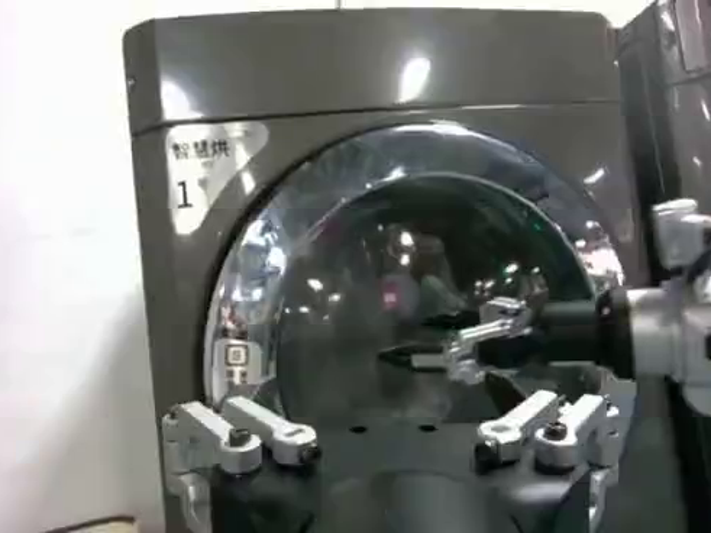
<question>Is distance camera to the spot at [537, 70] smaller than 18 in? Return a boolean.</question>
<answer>false</answer>
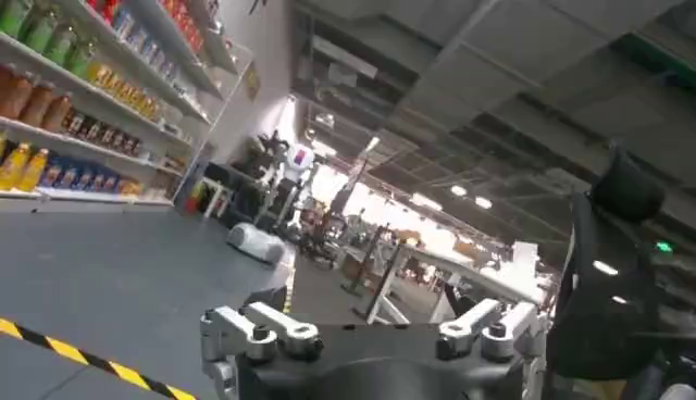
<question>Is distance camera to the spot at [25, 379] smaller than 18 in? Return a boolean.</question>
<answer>false</answer>
